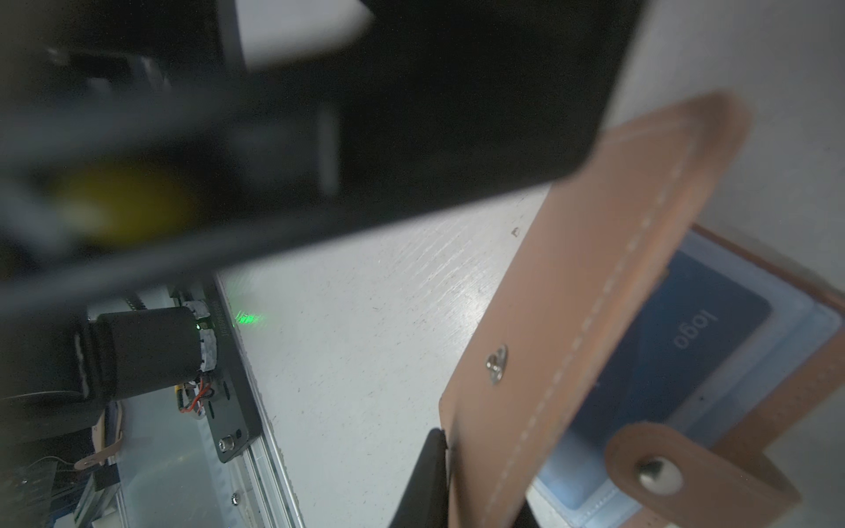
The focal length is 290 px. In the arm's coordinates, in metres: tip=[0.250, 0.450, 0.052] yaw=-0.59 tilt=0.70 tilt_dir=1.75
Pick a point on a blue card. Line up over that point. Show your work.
Blue card: at (676, 366)
Where the gripper would land: (482, 397)
Error right in the image: about 0.067 m
Error up in the image: about 0.023 m
Image right, in the arm's axes = (cos(yaw), sin(yaw)) = (cos(-0.59), sin(-0.59)) = (0.831, -0.556)
Image up, in the arm's axes = (-sin(yaw), cos(yaw)) = (0.556, 0.831)
Move = error right * image right + error up * image up = 0.067 * (0.831, -0.556) + 0.023 * (0.556, 0.831) = (0.068, -0.018) m
Target = tip + move = (0.250, 0.450) + (0.068, -0.018) = (0.318, 0.432) m
Length of the move = sqrt(0.068^2 + (-0.018)^2) = 0.070 m
Lined up before the move (within 0.02 m)? 0.070 >= 0.02, so no
